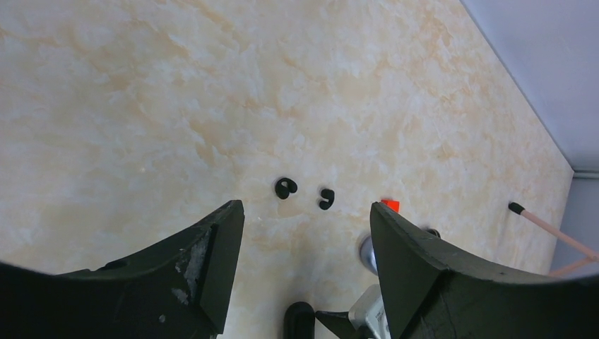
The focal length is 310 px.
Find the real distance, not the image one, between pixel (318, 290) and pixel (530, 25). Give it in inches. 23.8 inches
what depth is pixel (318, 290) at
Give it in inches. 15.5 inches
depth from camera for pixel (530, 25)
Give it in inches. 21.9 inches
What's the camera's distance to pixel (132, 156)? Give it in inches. 10.9 inches
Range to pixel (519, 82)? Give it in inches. 26.1 inches
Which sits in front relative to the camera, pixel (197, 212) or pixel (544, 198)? pixel (197, 212)
